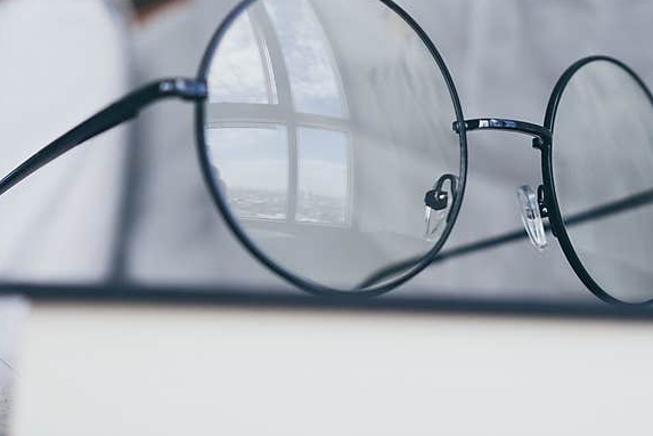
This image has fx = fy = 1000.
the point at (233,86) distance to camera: 7.0 inches
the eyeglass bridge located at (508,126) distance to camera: 7.8 inches
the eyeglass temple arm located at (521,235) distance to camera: 9.2 inches
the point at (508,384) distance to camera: 6.0 inches
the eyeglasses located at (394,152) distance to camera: 8.8 inches
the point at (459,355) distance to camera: 6.0 inches
